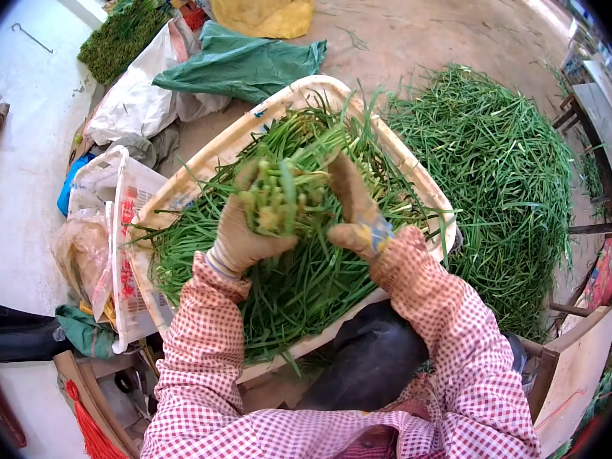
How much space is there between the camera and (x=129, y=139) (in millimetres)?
799

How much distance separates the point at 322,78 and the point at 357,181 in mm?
323

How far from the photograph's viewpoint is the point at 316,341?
0.387 m

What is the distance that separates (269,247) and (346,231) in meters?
0.088

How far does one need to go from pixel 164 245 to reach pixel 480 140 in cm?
98.0

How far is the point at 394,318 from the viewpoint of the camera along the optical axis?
0.986 feet

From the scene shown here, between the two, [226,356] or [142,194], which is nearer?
[226,356]

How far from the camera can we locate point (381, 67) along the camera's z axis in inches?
31.74

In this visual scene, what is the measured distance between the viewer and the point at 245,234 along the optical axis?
264mm

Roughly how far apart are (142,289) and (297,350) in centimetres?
41.1

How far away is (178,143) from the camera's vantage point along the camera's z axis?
94.0cm

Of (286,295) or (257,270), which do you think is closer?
(257,270)

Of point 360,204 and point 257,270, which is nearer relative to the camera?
point 360,204

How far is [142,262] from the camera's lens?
0.511 m

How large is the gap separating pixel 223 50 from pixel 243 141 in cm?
62.3

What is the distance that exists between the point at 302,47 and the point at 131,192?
902 millimetres

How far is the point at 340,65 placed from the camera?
845 millimetres

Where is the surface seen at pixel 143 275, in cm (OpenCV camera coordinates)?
(-42.0, 12.3, 49.4)

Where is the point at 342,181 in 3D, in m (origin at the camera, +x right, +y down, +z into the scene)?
(0.048, -0.064, 0.306)

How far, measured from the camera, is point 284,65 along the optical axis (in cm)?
80.4

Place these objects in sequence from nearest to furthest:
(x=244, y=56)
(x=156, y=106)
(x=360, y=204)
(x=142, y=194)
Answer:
1. (x=360, y=204)
2. (x=142, y=194)
3. (x=244, y=56)
4. (x=156, y=106)

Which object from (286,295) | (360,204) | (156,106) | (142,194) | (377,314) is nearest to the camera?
(360,204)

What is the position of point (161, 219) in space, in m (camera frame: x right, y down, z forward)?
(-0.393, -0.025, 0.552)
